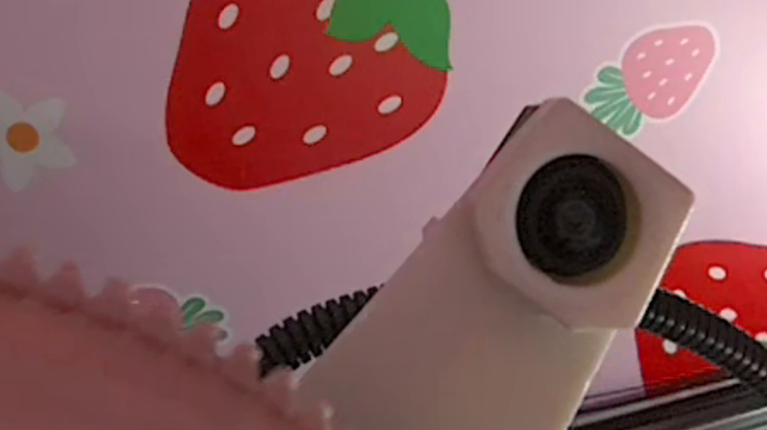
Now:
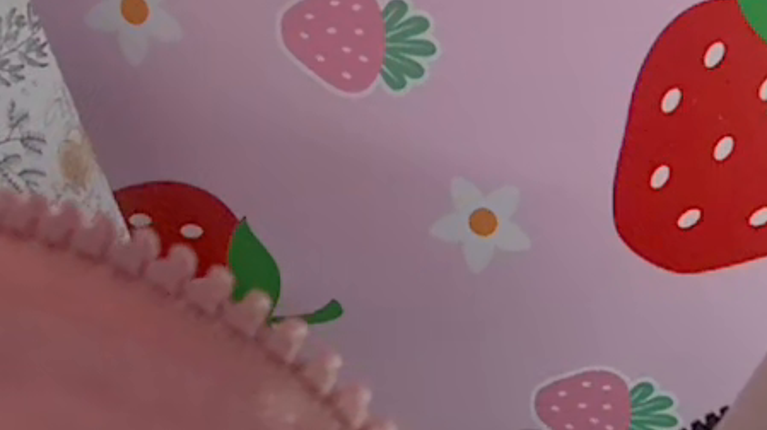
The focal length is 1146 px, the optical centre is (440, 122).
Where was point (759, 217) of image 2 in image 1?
[312, 135]
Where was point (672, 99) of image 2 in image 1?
[229, 16]
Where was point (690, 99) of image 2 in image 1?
[248, 17]
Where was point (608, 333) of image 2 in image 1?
[162, 250]
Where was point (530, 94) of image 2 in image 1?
[75, 1]
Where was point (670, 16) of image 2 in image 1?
out of view
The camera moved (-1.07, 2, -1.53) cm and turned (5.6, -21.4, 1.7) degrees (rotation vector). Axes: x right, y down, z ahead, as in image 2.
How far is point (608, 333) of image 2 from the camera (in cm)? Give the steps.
Match in image 1: (162, 250)
Lens distortion: small, but non-square pixels can throw off triangulation
Estimated depth ≈ 75.6 cm
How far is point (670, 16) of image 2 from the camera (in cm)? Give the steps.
Match in image 1: out of view, so can't triangulate
Estimated depth ≈ 67.8 cm
